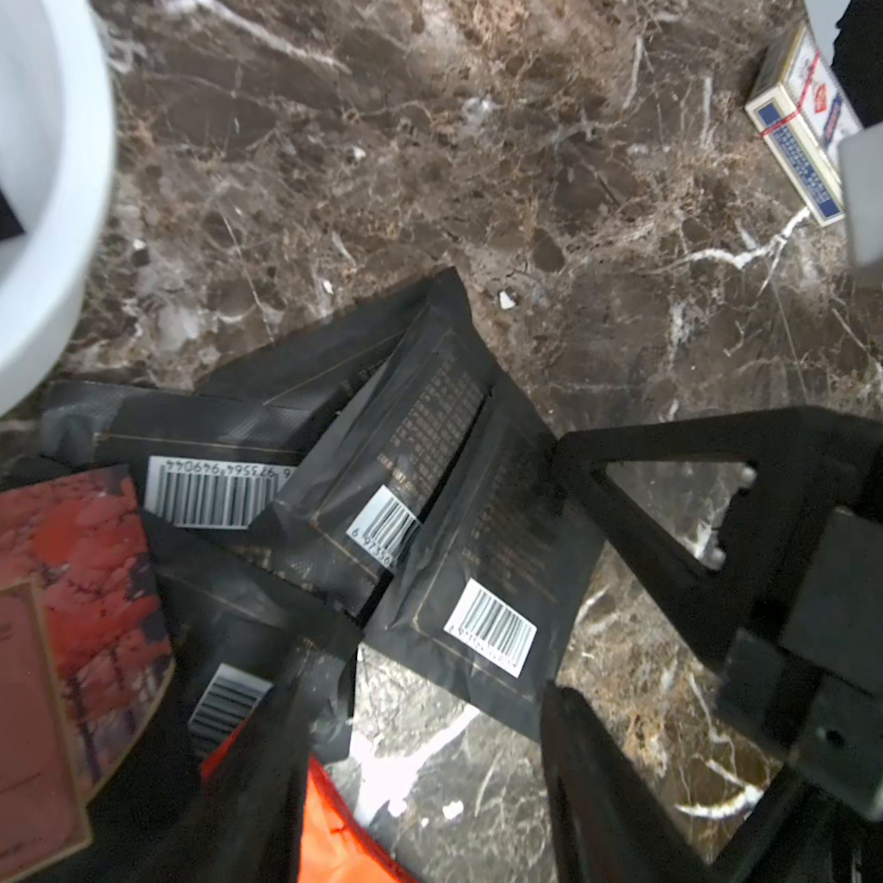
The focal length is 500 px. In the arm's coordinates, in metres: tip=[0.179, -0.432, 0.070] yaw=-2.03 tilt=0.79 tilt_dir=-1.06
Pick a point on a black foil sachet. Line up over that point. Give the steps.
Black foil sachet: pixel (478, 535)
Spot straight below the gripper: (353, 651)
Gap right in the image: about 0.043 m
Gap up in the image: about 0.028 m
Image right, in the arm's axes = (cos(yaw), sin(yaw)) = (cos(-2.03), sin(-2.03)) = (-0.443, -0.896)
Image up, in the arm's axes = (-sin(yaw), cos(yaw)) = (0.896, -0.443)
Move = gap right * image right + gap up * image up = 0.043 * (-0.443, -0.896) + 0.028 * (0.896, -0.443) = (0.006, -0.051) m
Target = tip + move = (0.179, -0.432) + (0.006, -0.051) = (0.185, -0.483) m
Distance to move = sqrt(0.006^2 + (-0.051)^2) = 0.051 m
Lined up already (within 0.02 m)? 0.051 >= 0.02, so no
